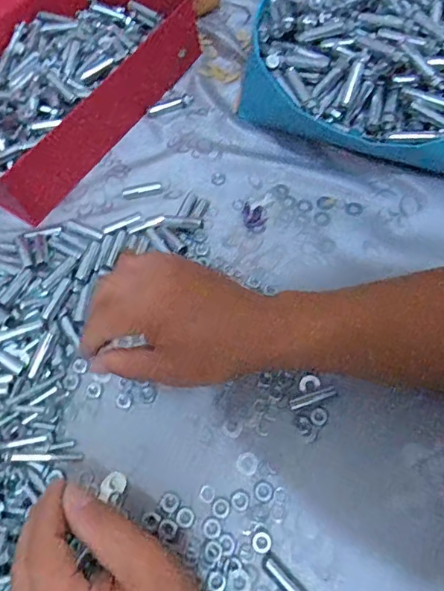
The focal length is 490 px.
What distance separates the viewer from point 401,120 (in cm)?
41.3

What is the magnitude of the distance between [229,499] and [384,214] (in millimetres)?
288

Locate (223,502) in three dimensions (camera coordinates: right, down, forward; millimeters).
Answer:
(1, 149, 379)

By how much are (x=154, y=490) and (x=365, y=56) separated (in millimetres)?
395

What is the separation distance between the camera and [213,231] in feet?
1.562

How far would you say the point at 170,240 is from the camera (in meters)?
0.467

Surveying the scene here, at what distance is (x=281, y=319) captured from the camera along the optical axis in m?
0.345

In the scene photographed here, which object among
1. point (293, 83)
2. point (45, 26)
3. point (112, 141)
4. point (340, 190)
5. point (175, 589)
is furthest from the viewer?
point (112, 141)

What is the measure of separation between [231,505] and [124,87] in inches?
18.89

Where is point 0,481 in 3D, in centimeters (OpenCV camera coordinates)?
(-16.2, 13.4, 38.5)

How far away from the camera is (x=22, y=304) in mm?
436

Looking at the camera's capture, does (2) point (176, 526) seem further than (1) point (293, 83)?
No

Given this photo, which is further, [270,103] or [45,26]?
[45,26]

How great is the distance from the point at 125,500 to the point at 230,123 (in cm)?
38.2

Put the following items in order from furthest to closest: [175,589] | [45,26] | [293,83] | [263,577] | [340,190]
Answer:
[45,26] > [340,190] > [293,83] > [263,577] > [175,589]

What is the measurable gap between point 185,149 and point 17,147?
168 mm

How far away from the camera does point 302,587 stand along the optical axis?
0.352 m

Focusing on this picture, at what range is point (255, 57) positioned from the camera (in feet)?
1.471

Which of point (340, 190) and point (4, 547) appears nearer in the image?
point (4, 547)

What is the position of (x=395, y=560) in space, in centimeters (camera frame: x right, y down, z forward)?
(12.0, 18.0, 35.9)

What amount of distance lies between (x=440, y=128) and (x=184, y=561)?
393mm

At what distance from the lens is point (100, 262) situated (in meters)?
0.465

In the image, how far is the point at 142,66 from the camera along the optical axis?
0.569 meters
